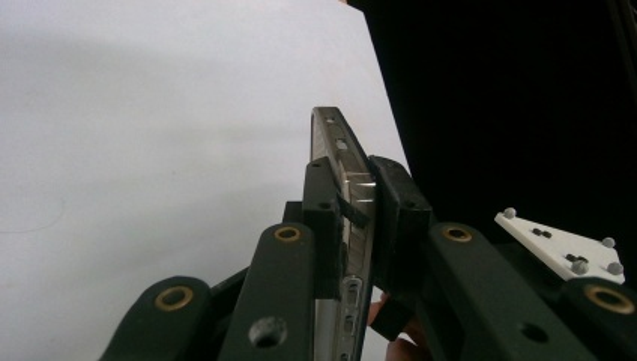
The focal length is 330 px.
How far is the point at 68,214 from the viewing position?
150 millimetres

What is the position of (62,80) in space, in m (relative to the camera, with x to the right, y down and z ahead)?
(-0.127, -0.050, 0.160)

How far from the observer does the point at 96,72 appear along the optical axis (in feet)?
0.57

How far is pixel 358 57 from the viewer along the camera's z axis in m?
0.42

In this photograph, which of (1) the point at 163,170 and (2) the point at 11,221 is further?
(1) the point at 163,170

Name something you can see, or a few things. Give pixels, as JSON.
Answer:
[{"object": "case", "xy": [340, 142]}]

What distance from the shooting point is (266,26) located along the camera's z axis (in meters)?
0.29

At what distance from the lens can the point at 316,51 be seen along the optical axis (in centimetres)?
34.6

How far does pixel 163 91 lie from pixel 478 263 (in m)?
0.20

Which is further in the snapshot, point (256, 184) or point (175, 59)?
point (256, 184)

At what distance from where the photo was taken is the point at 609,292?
6.1 centimetres

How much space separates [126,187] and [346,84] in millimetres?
272

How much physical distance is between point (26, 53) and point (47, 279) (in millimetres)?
104

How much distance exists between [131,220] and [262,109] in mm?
133

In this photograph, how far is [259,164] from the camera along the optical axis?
249mm

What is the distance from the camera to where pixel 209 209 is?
0.681ft

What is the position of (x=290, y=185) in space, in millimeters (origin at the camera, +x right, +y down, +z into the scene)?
(-23, 4, 270)
